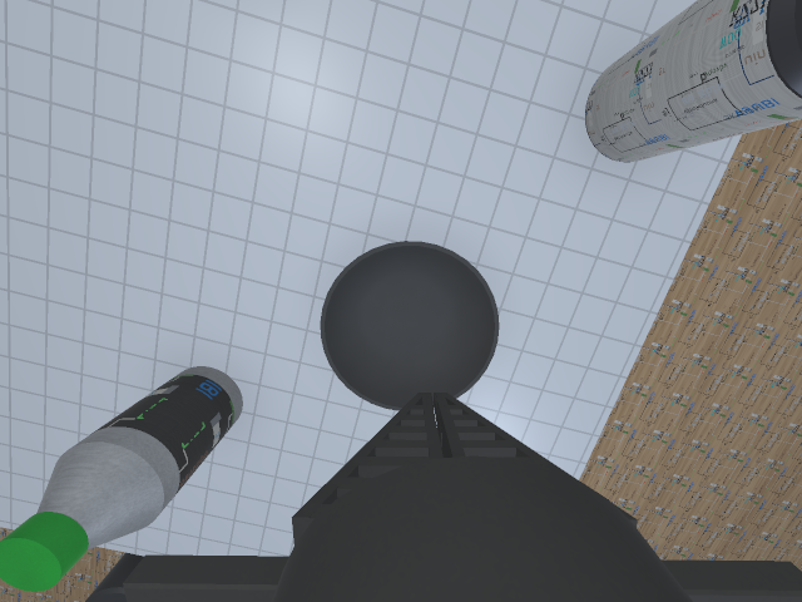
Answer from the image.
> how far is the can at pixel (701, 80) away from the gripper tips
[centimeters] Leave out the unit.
17.6
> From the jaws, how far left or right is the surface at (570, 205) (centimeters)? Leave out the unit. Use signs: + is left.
-10.9
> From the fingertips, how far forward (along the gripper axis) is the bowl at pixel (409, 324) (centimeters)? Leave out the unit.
12.6
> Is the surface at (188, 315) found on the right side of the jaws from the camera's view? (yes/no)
No.
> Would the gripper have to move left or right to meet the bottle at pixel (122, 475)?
left
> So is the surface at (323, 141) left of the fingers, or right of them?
left
